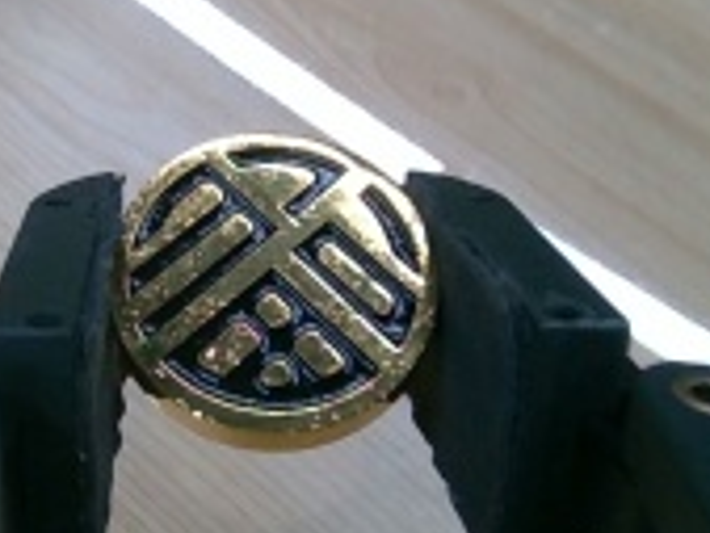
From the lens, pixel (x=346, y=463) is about 21 cm away.
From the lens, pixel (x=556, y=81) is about 27 cm away.
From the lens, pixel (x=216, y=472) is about 20 cm away.
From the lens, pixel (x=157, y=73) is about 25 cm away.
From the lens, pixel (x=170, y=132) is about 24 cm away.
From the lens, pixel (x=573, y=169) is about 26 cm away.
